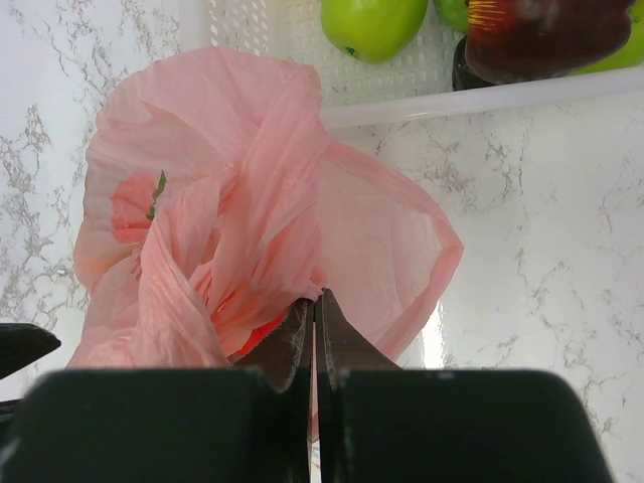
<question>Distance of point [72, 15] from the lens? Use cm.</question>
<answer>40.6 centimetres.</answer>
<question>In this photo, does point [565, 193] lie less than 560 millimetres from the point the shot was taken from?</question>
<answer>Yes.</answer>
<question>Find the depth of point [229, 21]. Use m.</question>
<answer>0.297 metres.</answer>
